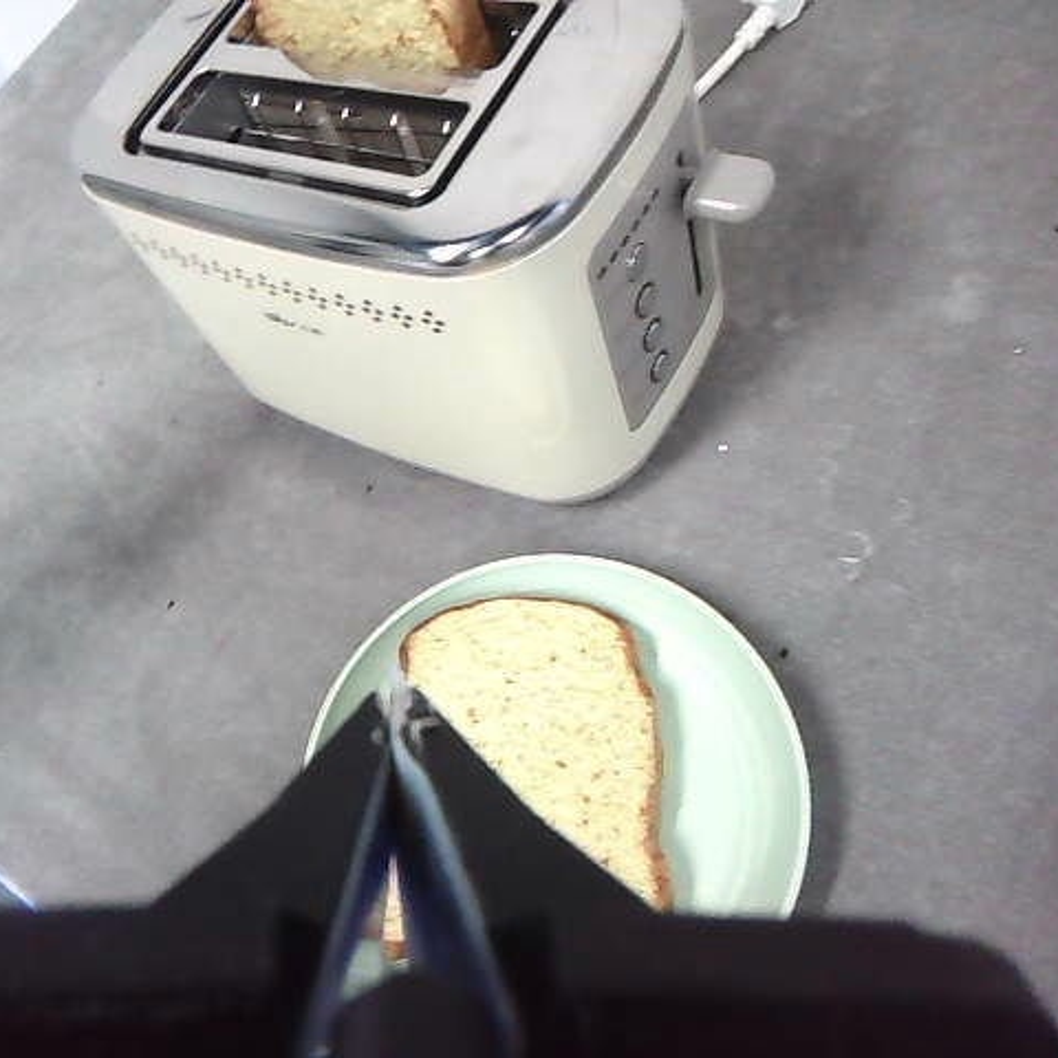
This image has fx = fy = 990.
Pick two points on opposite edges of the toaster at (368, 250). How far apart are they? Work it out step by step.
Actual size ≈ 25.3 cm
Endpoints: (135, 250), (717, 250)
Size in the image = 717 − 135 = 582 px
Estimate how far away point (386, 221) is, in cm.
34.1
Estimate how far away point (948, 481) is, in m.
0.42
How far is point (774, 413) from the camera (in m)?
0.46
